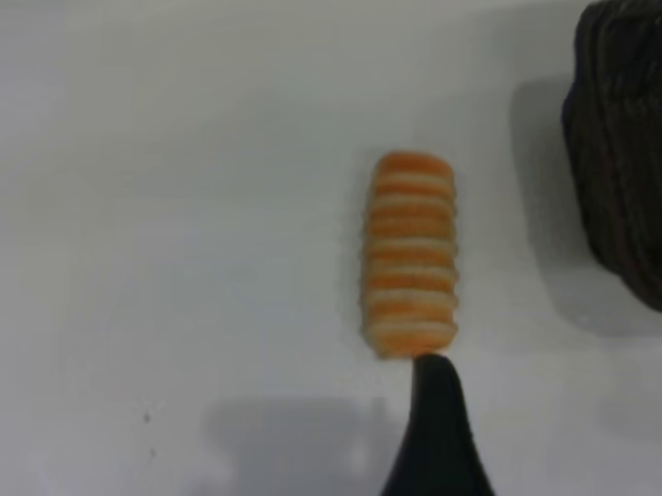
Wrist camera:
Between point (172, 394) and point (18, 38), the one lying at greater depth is point (18, 38).
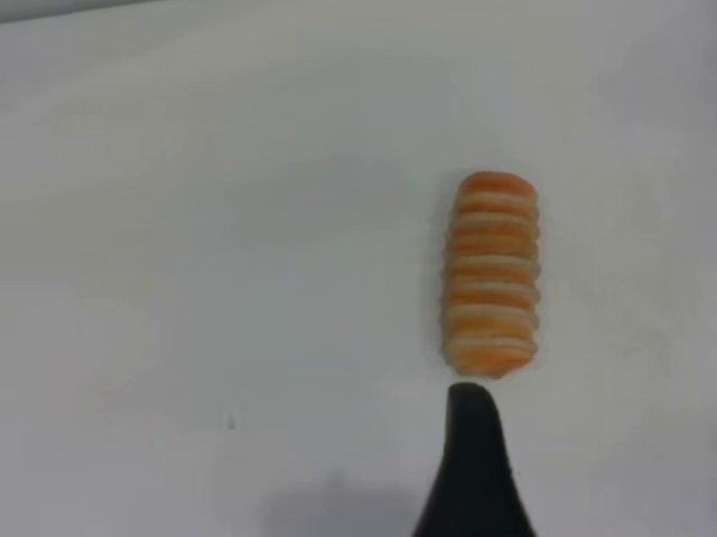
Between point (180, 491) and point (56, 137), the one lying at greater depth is point (56, 137).
